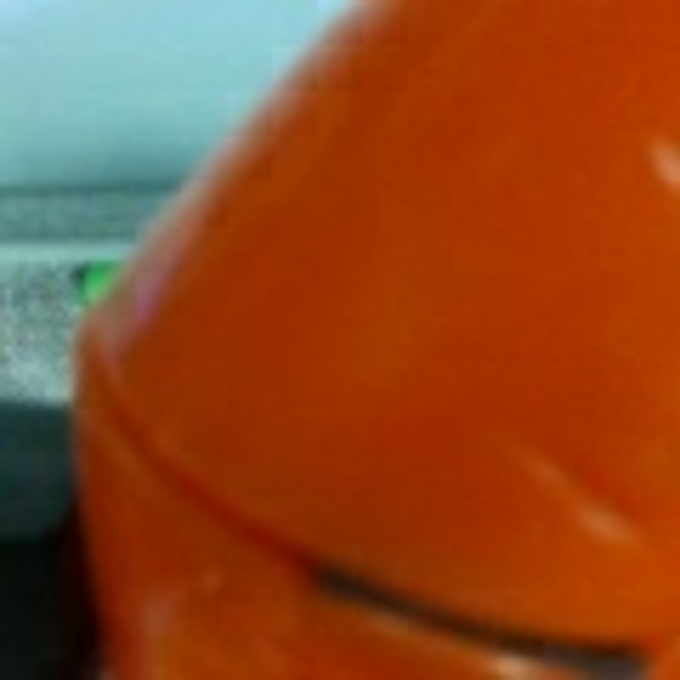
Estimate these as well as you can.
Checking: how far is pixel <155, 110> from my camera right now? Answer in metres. ~0.266 metres
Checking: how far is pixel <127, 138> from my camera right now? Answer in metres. ~0.268 metres
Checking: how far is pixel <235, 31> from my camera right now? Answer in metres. ~0.261 metres
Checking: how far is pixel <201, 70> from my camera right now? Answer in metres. ~0.264 metres
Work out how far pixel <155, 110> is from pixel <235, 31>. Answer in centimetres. ~3.4 centimetres
